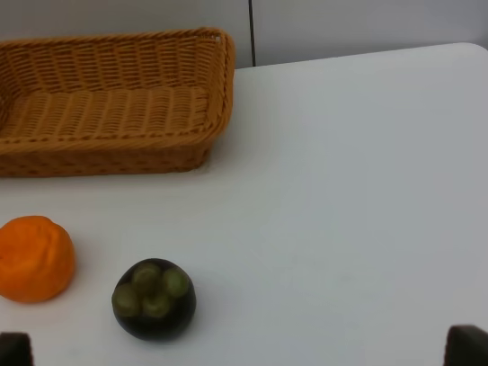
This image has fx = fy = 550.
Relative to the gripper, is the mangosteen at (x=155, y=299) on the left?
Yes
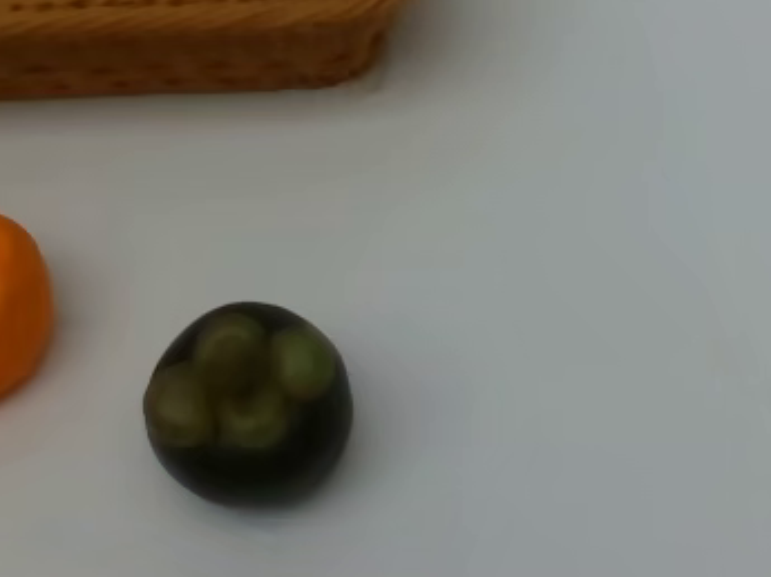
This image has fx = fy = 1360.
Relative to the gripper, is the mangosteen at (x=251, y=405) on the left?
Yes
